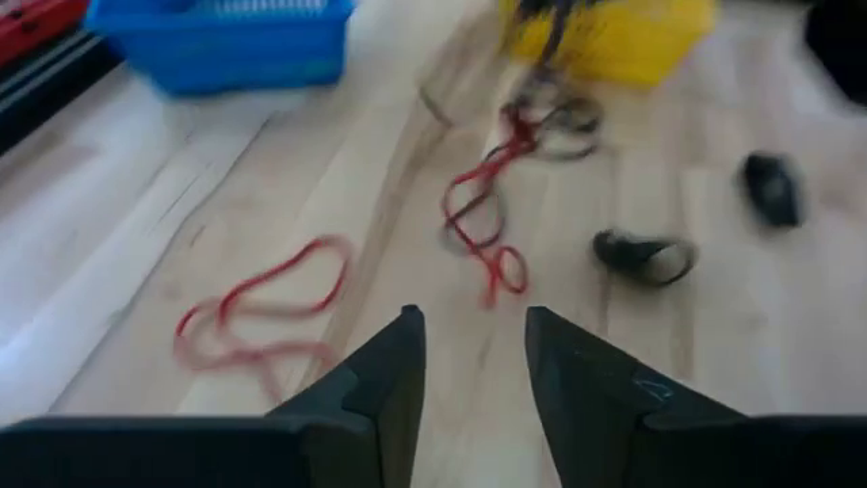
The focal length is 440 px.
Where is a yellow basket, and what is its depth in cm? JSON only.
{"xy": [630, 38], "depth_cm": 30.7}
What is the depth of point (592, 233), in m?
0.254
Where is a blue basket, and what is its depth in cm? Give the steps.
Pixel: (209, 46)
Endpoints: (114, 47), (344, 47)
Span in pixels = 344 - 114 = 230 px
Physical span ≈ 13.5 cm
Depth = focal length * physical span / span in pixels = 440 * 13.5 / 230 = 25.8 cm
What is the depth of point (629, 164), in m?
0.289
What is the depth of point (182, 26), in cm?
25.2
